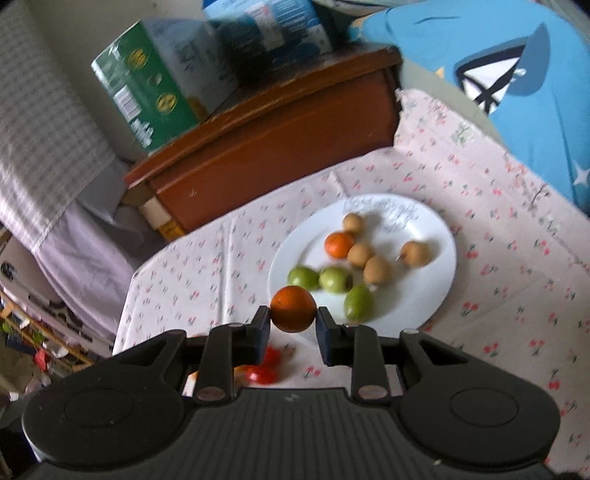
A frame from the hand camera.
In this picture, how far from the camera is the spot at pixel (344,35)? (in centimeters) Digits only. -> 45.1
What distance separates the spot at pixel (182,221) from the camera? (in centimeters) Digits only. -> 48.4
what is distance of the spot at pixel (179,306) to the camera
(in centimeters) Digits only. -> 37.1
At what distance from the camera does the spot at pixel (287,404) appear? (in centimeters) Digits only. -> 5.3
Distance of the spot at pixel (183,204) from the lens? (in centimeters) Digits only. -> 45.8
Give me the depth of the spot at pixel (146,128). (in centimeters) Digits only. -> 35.1
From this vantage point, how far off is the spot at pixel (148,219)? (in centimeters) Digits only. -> 60.9
